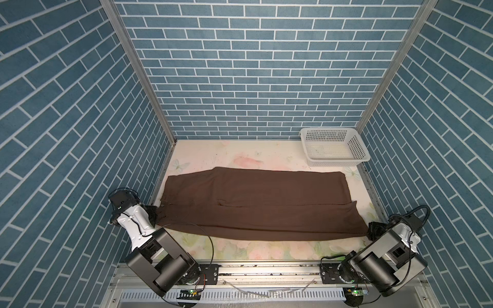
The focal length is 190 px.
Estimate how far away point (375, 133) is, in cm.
105.4
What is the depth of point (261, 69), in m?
0.905
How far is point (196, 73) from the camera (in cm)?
93.1
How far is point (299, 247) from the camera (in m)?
0.828
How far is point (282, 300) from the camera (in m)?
0.701
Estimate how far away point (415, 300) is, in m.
0.723
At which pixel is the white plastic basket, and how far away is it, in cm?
(323, 146), 120.0 cm
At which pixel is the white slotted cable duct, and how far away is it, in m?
(206, 295), 0.712 m
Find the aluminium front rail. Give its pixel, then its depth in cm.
(118, 275), 75.7 cm
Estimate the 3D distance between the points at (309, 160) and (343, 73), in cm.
46.3
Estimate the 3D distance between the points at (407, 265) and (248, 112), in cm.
93.4
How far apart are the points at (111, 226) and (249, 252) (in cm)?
55.7
